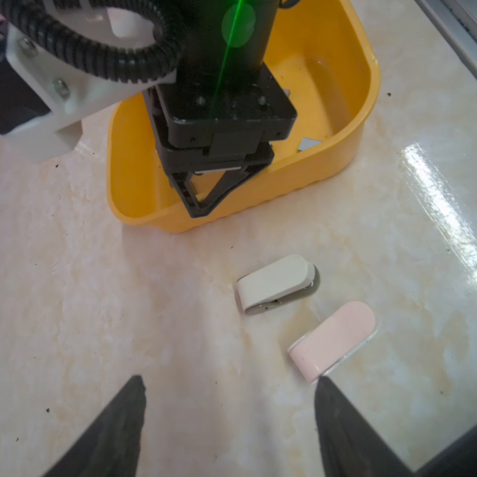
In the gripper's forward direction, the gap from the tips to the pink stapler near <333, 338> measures 0.063 m.
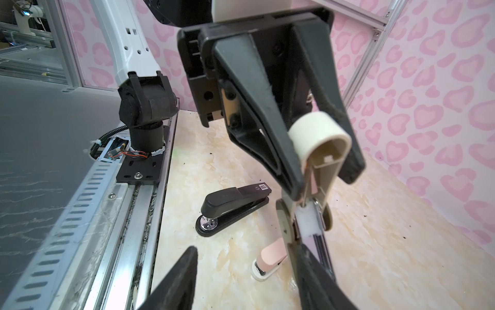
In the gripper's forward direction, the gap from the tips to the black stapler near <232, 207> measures 0.152 m.
